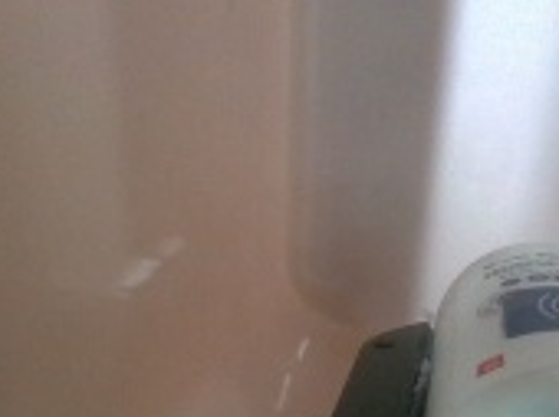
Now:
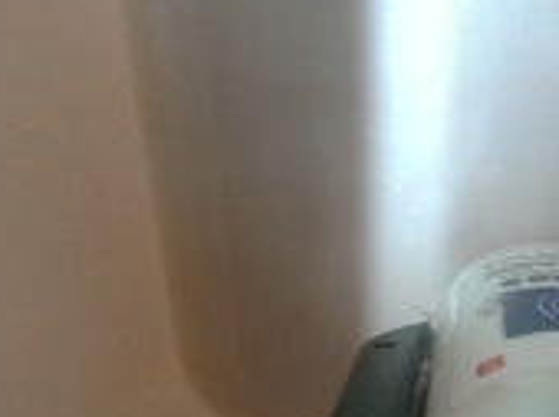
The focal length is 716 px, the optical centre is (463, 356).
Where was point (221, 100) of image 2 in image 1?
[335, 110]
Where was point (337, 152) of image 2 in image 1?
[409, 149]
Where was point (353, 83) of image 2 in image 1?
[425, 103]
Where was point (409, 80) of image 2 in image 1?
[462, 103]
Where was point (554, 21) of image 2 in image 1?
[558, 68]
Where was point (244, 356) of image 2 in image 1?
[327, 297]
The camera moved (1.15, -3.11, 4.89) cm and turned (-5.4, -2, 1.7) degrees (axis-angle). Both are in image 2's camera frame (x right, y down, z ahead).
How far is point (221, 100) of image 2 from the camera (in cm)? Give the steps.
Match in image 1: (335, 110)
Lens distortion: small
With the camera's turn undone = (335, 110) rotated by (5.4, 2, -1.7) degrees = (348, 37)
Parallax in x = 348 - 221 = 127 px
Pixels from centre = 348 - 463 = -115 px
Depth = (focal length * move right - pixels from centre * move ahead) / parallax = (716 * 1.15 - (-115) * 4.89) / 127 = (823.4 - (-562.35)) / 127 = 1385.75 / 127 = 10.9 cm
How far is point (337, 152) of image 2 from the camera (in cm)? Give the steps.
Match in image 1: (409, 149)
Lens distortion: small
With the camera's turn undone = (409, 149) rotated by (5.4, 2, -1.7) degrees = (425, 76)
Parallax in x = 425 - 337 = 88 px
Pixels from centre = 425 - 463 = -38 px
Depth = (focal length * move right - pixels from centre * move ahead) / parallax = (716 * 1.15 - (-38) * 4.89) / 88 = (823.4 - (-185.82)) / 88 = 1009.22 / 88 = 11.5 cm
